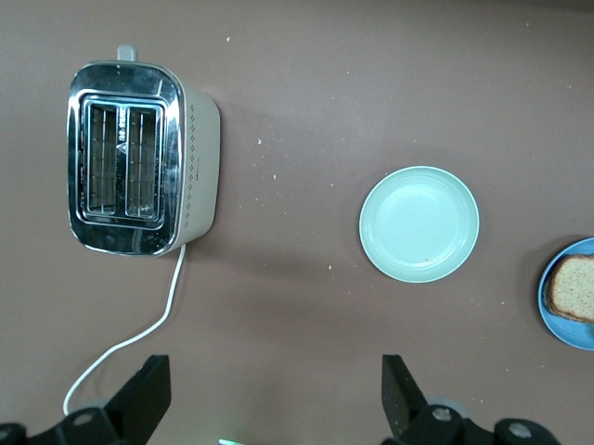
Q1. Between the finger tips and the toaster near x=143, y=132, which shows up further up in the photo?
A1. In the photo, the toaster near x=143, y=132 appears further up.

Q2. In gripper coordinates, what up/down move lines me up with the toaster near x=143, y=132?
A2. You'd move 15.8 cm up.

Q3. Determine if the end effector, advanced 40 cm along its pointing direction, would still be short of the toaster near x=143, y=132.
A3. Nope.

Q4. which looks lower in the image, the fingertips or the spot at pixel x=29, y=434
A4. The spot at pixel x=29, y=434 is lower in the image.

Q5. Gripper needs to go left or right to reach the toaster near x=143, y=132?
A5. Left for the toaster near x=143, y=132.

